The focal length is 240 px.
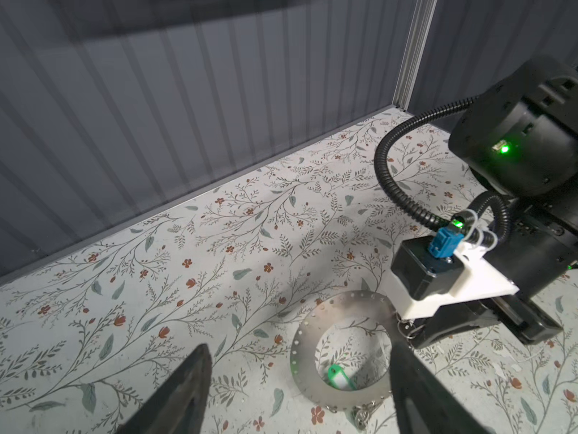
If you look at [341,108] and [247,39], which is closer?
[247,39]

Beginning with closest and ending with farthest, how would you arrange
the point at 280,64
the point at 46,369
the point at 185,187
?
the point at 46,369 → the point at 280,64 → the point at 185,187

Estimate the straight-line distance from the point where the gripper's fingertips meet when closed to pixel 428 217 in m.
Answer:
0.124

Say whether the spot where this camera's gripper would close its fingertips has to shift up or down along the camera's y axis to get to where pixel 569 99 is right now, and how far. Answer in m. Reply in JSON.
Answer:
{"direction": "up", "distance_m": 0.113}

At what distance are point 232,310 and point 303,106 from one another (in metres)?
0.481

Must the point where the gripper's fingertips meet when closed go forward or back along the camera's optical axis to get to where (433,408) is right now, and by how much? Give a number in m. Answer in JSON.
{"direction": "back", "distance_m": 0.031}

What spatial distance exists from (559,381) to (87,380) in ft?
1.946

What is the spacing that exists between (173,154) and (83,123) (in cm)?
14.2

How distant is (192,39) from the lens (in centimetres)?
41.6

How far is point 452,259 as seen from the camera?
15.6 centimetres

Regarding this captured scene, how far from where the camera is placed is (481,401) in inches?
10.92

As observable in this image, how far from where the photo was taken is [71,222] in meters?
0.475

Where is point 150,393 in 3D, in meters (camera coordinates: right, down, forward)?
(-0.172, 0.205, 0.310)

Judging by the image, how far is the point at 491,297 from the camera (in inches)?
7.18

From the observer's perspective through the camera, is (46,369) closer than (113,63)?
Yes

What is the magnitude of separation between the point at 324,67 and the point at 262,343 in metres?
0.573

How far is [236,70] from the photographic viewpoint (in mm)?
480

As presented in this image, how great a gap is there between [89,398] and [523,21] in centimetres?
97.2

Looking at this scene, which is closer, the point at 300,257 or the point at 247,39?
the point at 300,257

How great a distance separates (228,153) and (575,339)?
0.658 m

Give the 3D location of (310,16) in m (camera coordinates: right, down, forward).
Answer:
(0.044, -0.383, 0.496)

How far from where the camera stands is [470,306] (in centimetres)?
18.9

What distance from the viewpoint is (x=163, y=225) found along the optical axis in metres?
0.490

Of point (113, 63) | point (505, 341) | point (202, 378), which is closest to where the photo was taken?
point (202, 378)

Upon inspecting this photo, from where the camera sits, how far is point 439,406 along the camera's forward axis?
0.063 meters

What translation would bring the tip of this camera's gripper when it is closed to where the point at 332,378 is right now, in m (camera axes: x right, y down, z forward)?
(0.052, 0.138, 0.210)

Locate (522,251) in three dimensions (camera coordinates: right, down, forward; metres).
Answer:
(0.176, 0.024, 0.175)
